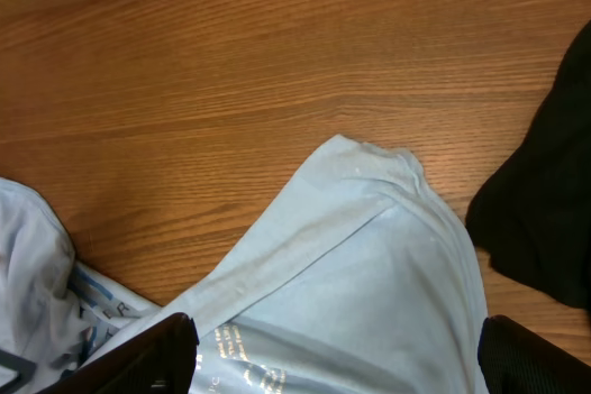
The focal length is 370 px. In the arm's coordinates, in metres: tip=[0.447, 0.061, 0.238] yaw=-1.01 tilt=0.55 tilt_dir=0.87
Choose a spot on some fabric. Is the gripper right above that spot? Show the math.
Fabric: pixel (583, 218)
Spot straight below the gripper: (387, 262)
Error right in the picture ~ 0.157 m
Error up in the picture ~ 0.040 m
Picture right, in the arm's axes = (cos(yaw), sin(yaw)) = (cos(-1.01), sin(-1.01)) = (0.532, -0.847)
Picture up, in the arm's axes = (-sin(yaw), cos(yaw)) = (0.847, 0.532)
Move = error right * picture right + error up * picture up = 0.157 * (0.532, -0.847) + 0.040 * (0.847, 0.532) = (0.117, -0.112) m
Target = tip + move = (0.447, 0.061) + (0.117, -0.112) = (0.564, -0.051) m
Distance to move = sqrt(0.117**2 + (-0.112)**2) = 0.162 m
Lined up (within 0.02 m)? 0.162 >= 0.02, so no
